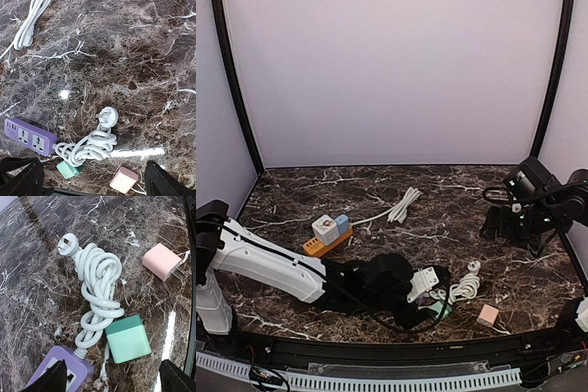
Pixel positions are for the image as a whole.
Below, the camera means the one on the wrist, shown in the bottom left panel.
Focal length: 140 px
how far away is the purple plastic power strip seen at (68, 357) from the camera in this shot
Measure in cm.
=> 13.0 cm
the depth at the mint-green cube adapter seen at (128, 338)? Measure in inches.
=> 5.4 in
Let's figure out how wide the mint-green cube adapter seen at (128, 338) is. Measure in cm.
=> 4.0 cm
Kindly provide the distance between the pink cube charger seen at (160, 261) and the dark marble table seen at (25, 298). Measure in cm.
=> 21.5 cm
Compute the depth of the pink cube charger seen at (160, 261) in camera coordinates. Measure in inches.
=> 6.9 in
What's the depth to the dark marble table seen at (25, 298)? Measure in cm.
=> 20.0 cm
